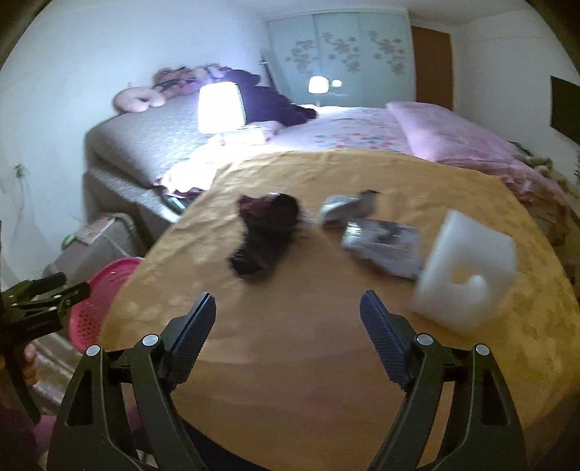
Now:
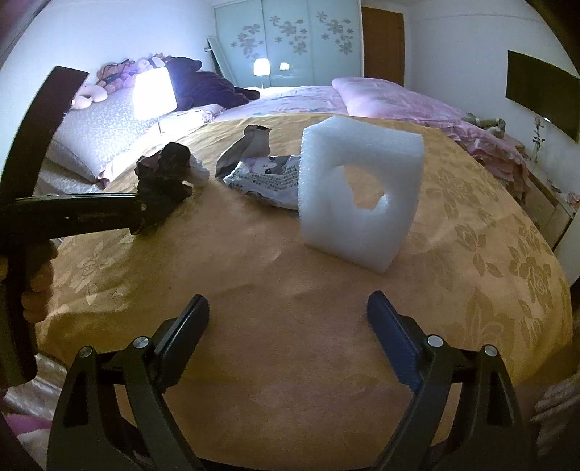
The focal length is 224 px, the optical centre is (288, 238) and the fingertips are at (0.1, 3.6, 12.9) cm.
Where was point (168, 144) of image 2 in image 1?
[275, 194]
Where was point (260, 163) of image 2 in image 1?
[370, 227]
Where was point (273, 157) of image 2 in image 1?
[383, 222]
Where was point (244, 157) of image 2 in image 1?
[351, 215]
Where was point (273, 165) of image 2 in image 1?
[384, 232]
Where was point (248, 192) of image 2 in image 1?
[366, 259]
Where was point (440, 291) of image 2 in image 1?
[497, 351]
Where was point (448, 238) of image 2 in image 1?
[507, 306]
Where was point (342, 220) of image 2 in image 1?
[449, 300]
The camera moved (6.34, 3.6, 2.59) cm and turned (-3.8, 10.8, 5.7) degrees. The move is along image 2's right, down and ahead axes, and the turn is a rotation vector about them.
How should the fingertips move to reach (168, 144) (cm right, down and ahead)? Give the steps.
Match in image 1: (275, 194)
Lens distortion: too large to triangulate
Depth by eye ≈ 17.7 cm
Right of the camera ≈ -11.4 cm
Down from the camera ≈ -9.0 cm
Offset = (right, down, depth) − fingertips = (-11.4, -9.0, 17.7) − (0.1, 3.6, 12.9) = (-11.5, -12.6, 4.8) cm
Would the fingertips close on that exact spot? no
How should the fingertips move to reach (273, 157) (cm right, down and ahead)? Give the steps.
Match in image 1: (383, 222)
Lens distortion: too large to triangulate
Depth by eye ≈ 19.1 cm
Right of the camera ≈ -1.3 cm
Down from the camera ≈ -7.3 cm
Offset = (right, down, depth) − fingertips = (-1.3, -7.3, 19.1) − (0.1, 3.6, 12.9) = (-1.4, -10.9, 6.2) cm
Would the fingertips close on that exact spot? no
